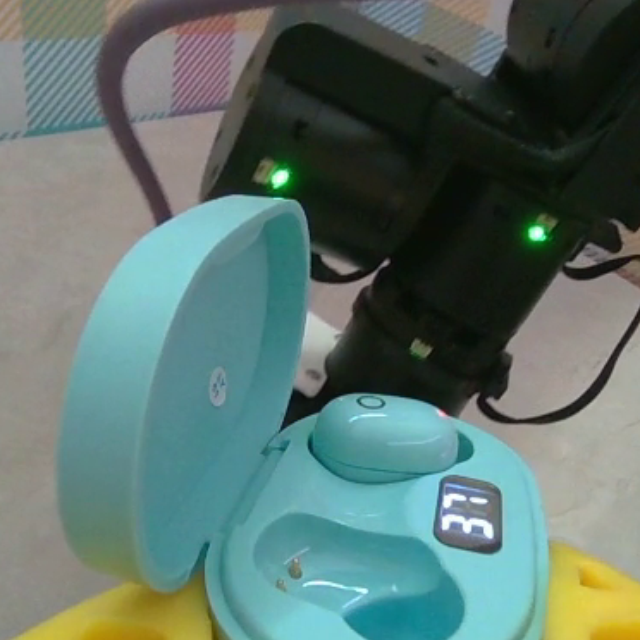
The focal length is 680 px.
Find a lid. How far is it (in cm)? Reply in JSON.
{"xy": [183, 372], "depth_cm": 7.5}
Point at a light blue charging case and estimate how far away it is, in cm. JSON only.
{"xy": [370, 633], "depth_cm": 7.1}
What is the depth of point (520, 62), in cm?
22.1
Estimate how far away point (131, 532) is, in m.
0.061
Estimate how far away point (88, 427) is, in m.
0.060
